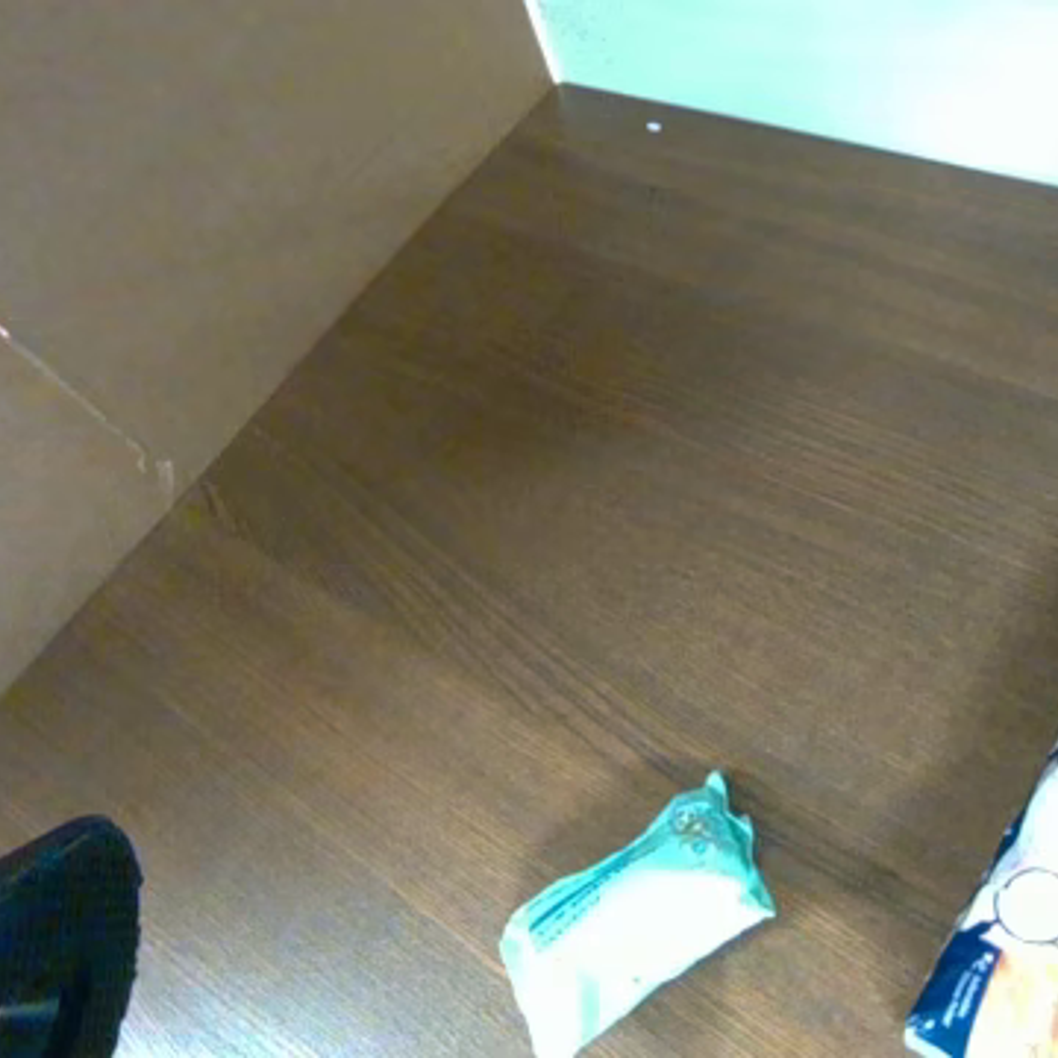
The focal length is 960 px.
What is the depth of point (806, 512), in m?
0.493
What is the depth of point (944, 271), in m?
0.553
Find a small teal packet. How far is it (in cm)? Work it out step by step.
Pixel: (627, 921)
Endpoints: (517, 1000), (751, 837)
Span in pixels = √((751 − 517)² + (1000 − 837)²) = 285 px
Physical span ≈ 11.1 cm
Depth = focal length × physical span ÷ span in pixels = 960 × 11.1 ÷ 285 = 37.4 cm
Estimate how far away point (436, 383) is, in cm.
60.3
